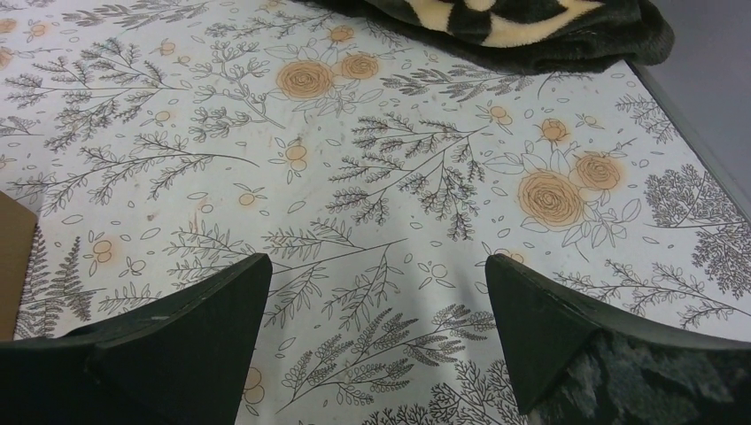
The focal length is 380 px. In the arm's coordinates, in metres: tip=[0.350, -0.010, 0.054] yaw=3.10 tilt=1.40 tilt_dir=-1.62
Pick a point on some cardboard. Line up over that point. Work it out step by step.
Cardboard: at (17, 217)
Going straight down, the gripper lands at: (374, 304)
Error right in the picture ≈ -0.186 m
Error up in the picture ≈ 0.038 m
Picture right, in the arm's axes = (cos(yaw), sin(yaw)) = (cos(3.10), sin(3.10)) = (-0.999, 0.042)
Picture up, in the arm's axes = (-sin(yaw), cos(yaw)) = (-0.042, -0.999)
Move = error right × picture right + error up × picture up = -0.186 × (-0.999, 0.042) + 0.038 × (-0.042, -0.999) = (0.184, -0.046) m
New position = tip + move = (0.350, -0.010) + (0.184, -0.046) = (0.534, -0.056) m
Length of the move = √(0.184² + (-0.046)²) = 0.190 m
Lined up to begin with (within 0.02 m)? 0.190 ≥ 0.02, so no
